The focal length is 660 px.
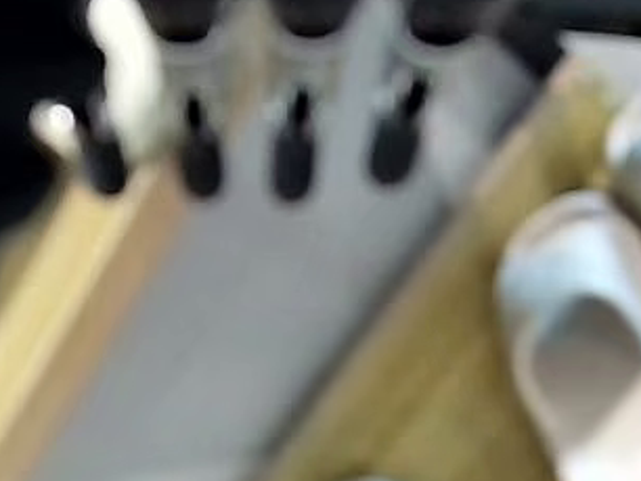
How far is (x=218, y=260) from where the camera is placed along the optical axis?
0.532m

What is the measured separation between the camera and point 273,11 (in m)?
0.122

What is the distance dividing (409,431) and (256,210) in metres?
0.222

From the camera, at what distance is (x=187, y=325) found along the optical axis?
0.547 meters

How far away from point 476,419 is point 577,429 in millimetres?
117

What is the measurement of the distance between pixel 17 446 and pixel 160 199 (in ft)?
0.336

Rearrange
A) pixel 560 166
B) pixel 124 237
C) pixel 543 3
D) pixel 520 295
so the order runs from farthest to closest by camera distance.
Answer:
pixel 560 166
pixel 520 295
pixel 543 3
pixel 124 237

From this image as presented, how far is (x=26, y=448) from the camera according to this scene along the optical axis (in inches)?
8.70

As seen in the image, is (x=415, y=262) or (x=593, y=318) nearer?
(x=593, y=318)

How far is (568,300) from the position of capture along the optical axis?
0.412 metres

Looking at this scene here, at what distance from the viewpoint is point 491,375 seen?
520 millimetres

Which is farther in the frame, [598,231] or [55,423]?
[598,231]

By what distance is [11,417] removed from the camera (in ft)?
0.714

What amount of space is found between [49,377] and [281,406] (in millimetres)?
407

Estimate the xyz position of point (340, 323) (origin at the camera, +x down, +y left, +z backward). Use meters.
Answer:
(0.074, -0.017, -0.583)

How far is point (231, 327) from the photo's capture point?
1.834 feet

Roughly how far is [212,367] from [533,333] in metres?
0.273

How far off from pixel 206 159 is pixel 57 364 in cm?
11.1

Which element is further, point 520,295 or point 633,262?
point 520,295

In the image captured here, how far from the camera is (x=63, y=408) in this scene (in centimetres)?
22.2

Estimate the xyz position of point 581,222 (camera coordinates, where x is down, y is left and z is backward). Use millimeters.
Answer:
(-10, -167, -450)

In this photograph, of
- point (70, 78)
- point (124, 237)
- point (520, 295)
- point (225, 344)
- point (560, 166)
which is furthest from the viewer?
point (225, 344)

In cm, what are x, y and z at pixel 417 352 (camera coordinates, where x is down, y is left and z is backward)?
(9.1, -7.8, -53.7)
